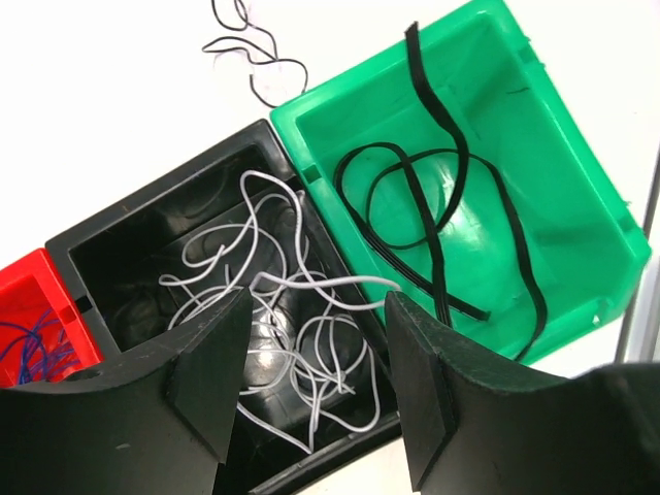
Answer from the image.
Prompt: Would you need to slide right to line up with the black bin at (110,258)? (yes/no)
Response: No.

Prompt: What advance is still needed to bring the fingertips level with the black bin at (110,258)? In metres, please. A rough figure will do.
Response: 0.05 m more.

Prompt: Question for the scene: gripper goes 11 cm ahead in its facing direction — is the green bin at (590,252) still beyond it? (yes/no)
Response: No.

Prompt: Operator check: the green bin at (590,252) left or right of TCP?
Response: I'm going with right.

